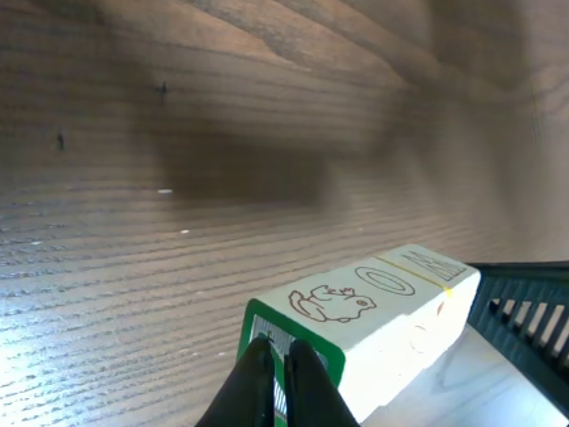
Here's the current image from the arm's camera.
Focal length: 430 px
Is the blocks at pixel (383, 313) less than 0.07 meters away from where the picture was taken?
no
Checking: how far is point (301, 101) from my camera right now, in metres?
0.192
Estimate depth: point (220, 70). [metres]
0.161
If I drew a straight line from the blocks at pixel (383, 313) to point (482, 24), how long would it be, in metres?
0.265
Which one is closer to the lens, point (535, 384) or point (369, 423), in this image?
point (535, 384)
